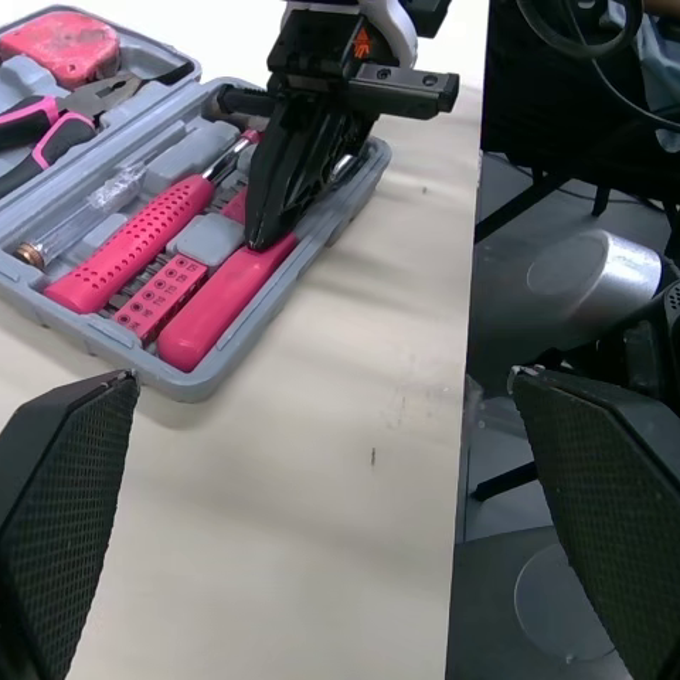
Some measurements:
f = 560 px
the smooth pink handle width across (cm): 2.0
the smooth pink handle depth value (cm): 23.2
